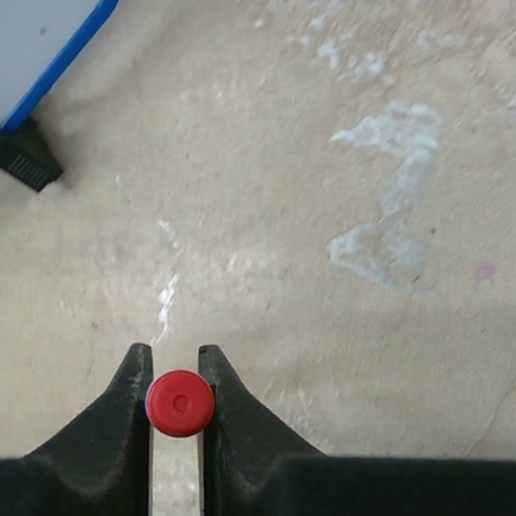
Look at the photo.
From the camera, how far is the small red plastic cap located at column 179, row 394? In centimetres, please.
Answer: 8.8 cm.
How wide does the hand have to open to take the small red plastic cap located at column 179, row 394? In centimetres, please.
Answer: 1.1 cm.
